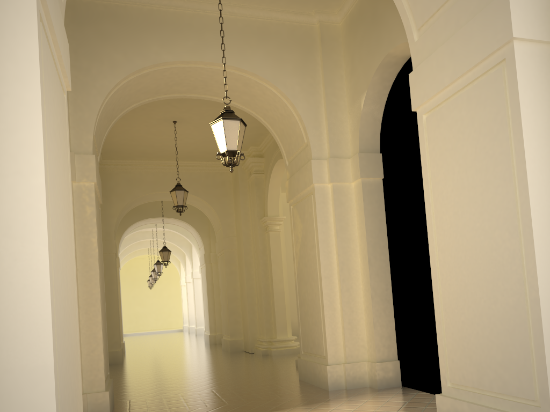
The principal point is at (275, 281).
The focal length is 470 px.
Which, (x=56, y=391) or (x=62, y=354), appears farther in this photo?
(x=62, y=354)

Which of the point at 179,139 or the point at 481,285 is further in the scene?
the point at 179,139

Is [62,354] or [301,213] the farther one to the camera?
[301,213]

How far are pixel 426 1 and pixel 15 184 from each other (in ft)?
14.5

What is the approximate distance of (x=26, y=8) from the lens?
2.84 metres

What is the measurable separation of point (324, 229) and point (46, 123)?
5719mm

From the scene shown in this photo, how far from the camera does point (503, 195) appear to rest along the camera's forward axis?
13.5 feet

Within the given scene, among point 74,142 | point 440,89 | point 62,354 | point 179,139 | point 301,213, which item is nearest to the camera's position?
point 62,354

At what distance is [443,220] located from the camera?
16.1 feet

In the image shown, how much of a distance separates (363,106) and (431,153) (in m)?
3.23

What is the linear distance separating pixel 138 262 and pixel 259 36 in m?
35.2

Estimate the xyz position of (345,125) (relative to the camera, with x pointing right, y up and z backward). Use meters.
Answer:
(1.24, 2.76, -8.35)

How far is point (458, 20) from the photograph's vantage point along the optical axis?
4521 millimetres

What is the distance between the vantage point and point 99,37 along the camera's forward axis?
733cm

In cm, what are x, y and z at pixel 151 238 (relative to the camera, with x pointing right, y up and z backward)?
(-760, 258, -2889)

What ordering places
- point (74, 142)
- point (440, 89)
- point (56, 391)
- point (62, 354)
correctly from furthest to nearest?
1. point (74, 142)
2. point (440, 89)
3. point (62, 354)
4. point (56, 391)

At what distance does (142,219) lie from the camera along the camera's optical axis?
65.5ft

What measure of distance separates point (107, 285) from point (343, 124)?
9.92 meters

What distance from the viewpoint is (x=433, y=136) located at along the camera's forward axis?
4.98 metres

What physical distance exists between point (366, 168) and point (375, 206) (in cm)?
66

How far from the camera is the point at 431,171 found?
16.6 ft

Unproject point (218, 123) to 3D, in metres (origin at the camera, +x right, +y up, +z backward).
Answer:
(-0.72, 2.03, -6.06)

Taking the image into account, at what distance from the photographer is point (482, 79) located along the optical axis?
427cm
